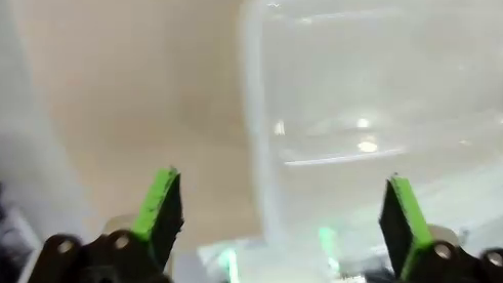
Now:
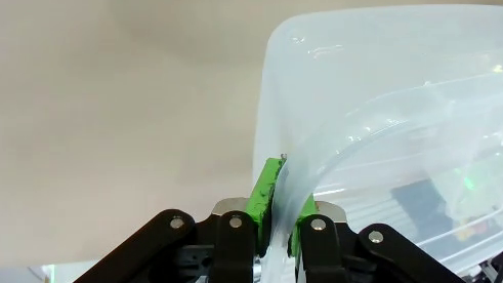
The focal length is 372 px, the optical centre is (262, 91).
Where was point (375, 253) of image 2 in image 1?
on the gripper
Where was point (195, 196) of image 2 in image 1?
[454, 103]
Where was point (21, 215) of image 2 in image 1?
[255, 145]
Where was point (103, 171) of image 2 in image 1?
[377, 69]
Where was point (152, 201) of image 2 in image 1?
[416, 111]
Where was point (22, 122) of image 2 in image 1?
[296, 3]
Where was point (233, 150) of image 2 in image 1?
[490, 46]
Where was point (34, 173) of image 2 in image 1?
[294, 76]
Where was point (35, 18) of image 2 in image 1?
out of view
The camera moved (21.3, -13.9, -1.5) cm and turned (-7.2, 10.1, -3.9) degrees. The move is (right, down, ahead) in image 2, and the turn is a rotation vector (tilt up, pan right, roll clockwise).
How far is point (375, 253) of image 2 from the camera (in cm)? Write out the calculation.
In image 1: it moves with the camera, so can't triangulate
Depth by eye ≈ 9.8 cm
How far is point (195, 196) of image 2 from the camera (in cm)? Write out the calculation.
In image 1: (454, 103)
Lens distortion: too large to triangulate
Depth by eye ≈ 40.2 cm
